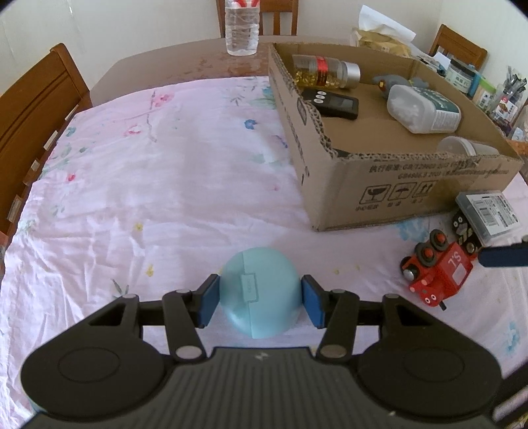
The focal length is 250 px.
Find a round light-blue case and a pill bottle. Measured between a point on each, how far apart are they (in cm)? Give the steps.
Round light-blue case: at (260, 290), depth ≈ 13.1 cm
Pill bottle: at (325, 71), depth ≈ 25.5 cm
Gap in the image plane ≈ 23.7 cm
Depth gap = 25.5 − 13.1 = 12.4 cm
Total distance = √(gap in the image plane² + depth gap²) = √(23.7² + 12.4²) = 26.7 cm
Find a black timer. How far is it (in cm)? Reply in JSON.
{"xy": [331, 104], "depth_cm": 24.3}
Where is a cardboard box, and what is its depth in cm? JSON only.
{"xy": [412, 184], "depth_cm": 14.6}
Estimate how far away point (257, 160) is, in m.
0.225
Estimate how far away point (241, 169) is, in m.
0.218
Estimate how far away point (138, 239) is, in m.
0.176
